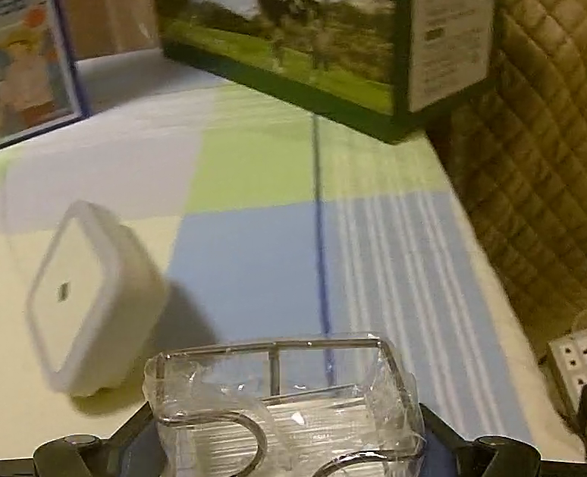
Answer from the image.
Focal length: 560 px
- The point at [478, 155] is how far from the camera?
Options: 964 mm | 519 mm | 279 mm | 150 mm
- 519 mm
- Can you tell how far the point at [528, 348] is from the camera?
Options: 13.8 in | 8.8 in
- 8.8 in
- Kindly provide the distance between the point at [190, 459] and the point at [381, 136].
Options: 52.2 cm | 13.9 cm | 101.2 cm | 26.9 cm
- 26.9 cm
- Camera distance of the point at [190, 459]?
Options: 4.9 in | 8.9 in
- 4.9 in
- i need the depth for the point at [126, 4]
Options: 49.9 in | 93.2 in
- 49.9 in
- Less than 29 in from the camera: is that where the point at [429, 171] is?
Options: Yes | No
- Yes
